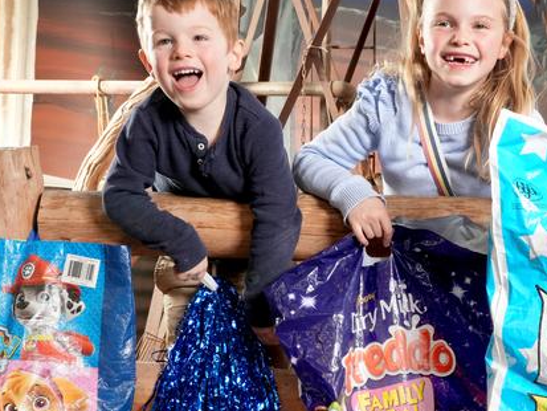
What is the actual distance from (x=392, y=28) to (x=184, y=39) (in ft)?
10.7

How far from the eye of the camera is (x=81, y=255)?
5.26 ft

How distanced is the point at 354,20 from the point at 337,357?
339cm

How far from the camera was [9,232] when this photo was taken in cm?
163

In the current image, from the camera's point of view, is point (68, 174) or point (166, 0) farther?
point (68, 174)

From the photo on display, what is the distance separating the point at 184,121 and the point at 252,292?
0.94 ft

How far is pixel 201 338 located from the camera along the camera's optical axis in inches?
64.4

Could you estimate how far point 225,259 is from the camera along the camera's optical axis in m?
1.74

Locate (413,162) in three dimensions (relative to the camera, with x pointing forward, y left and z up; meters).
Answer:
(1.76, -0.24, 0.07)

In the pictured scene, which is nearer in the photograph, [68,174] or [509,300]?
[509,300]

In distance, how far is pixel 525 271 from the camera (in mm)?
1388

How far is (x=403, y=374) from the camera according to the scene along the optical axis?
153cm

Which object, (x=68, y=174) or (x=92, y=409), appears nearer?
(x=92, y=409)

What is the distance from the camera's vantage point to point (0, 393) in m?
1.57

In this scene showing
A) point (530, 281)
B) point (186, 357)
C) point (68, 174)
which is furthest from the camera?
point (68, 174)

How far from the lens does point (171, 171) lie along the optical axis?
1.67 meters

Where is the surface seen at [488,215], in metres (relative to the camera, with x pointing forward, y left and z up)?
(1.59, -0.33, -0.02)

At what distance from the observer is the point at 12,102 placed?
4.72 meters

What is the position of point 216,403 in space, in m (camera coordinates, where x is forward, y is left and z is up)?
(1.60, 0.09, -0.30)

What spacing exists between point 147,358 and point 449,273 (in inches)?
58.5

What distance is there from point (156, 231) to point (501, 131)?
21.2 inches

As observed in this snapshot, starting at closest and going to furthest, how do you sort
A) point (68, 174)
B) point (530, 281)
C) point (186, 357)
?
point (530, 281), point (186, 357), point (68, 174)

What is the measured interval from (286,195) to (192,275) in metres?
0.19
